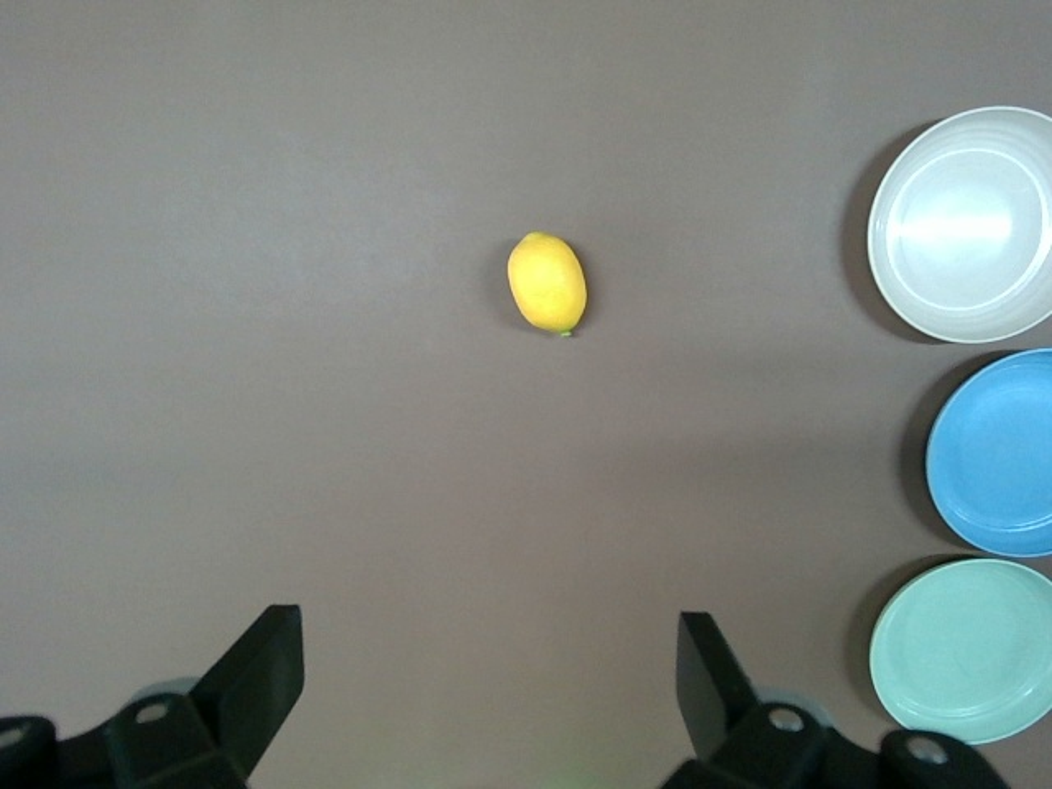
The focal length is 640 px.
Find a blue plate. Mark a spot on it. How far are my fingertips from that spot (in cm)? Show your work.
Where the fingertips would meet: at (491, 642), depth ≈ 16.4 cm
Blue plate: at (992, 434), depth ≈ 59.2 cm
Forward = object depth - fingertip depth = 59.2 - 16.4 = 42.8 cm
Right of the fingertips ≈ 44.3 cm
Down from the fingertips ≈ -3.1 cm
Distance = √(forward² + right² + down²) = √(42.8² + 44.3² + (-3.1)²) = 61.7 cm
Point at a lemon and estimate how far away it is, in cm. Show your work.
Pixel: (546, 278)
Opposite edges: (533, 324), (561, 238)
Span in the image = √((561 - 533)² + (324 - 238)²) = 90 px
True span ≈ 7.5 cm
Distance = focal length · true span / span in the image = 640 · 7.5 / 90 = 53.3 cm
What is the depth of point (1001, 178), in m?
0.55
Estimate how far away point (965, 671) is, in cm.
63.7
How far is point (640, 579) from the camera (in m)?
0.63
